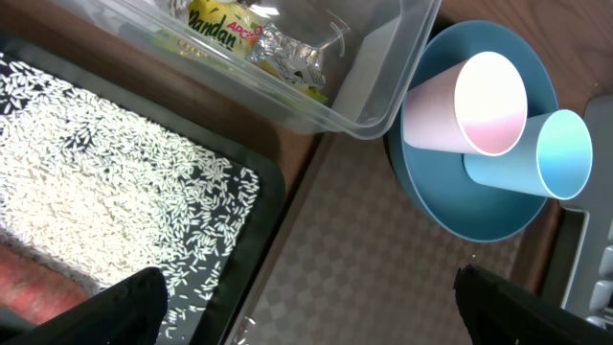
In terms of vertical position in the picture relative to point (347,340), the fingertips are further up.
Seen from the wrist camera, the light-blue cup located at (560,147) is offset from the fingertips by 23 centimeters to the right.
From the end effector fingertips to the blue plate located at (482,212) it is 29 centimeters.
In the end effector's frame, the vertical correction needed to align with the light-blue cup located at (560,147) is 3 centimeters down.
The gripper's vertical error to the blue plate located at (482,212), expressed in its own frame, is 10 centimeters down.
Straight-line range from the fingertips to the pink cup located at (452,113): 19 centimeters.
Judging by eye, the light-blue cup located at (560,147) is 28 centimeters from the camera.
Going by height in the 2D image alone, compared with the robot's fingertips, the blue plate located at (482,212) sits higher.
